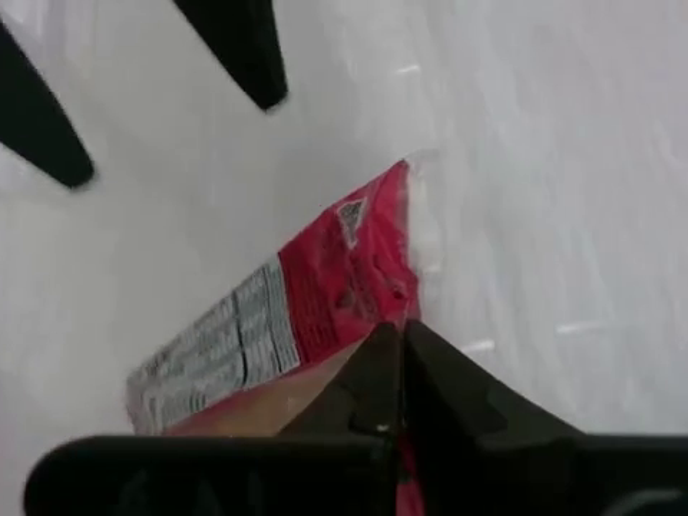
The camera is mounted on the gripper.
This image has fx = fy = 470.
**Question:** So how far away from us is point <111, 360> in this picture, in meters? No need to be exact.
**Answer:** Its depth is about 0.22 meters.

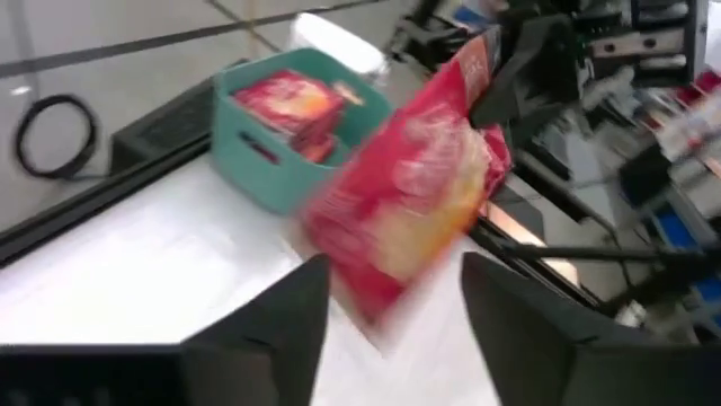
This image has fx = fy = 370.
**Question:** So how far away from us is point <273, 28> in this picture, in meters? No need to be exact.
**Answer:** Its depth is about 2.73 meters.

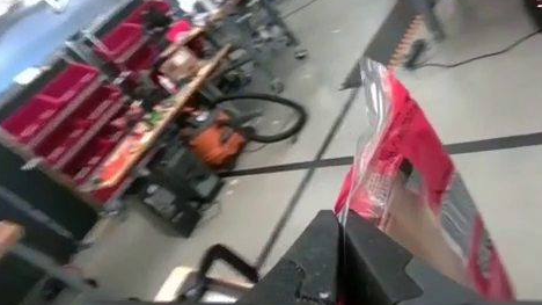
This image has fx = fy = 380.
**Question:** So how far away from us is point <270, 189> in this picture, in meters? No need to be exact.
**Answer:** Its depth is about 2.66 meters.

